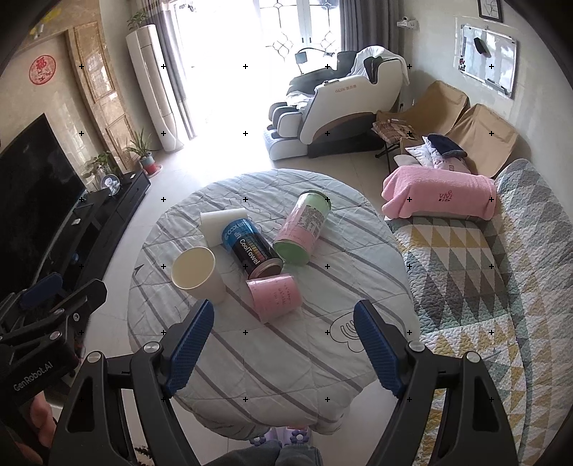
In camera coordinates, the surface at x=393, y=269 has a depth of 36 cm.
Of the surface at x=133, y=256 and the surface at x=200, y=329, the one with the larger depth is the surface at x=133, y=256.
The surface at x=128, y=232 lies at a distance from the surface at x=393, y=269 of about 191 cm.
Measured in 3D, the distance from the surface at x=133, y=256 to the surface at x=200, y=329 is 166 cm.
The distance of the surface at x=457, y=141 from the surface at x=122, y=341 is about 252 cm.
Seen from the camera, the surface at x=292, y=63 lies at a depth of 201 cm.
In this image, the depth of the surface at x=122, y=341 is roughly 99 cm.
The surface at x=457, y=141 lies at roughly 102 cm from the camera.
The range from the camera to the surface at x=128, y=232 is 154 cm.
